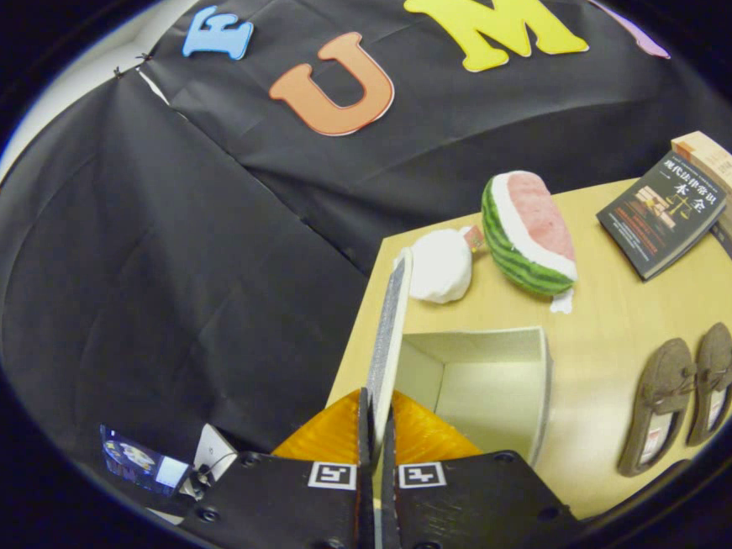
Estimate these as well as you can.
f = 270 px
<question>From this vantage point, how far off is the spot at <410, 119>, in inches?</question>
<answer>22.7</answer>
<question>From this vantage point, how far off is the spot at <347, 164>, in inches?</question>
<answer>29.4</answer>
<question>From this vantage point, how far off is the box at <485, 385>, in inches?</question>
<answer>14.4</answer>
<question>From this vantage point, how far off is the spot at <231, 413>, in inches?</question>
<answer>29.7</answer>
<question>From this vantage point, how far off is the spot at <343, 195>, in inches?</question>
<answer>33.6</answer>
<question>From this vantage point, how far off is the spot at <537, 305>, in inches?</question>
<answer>16.1</answer>
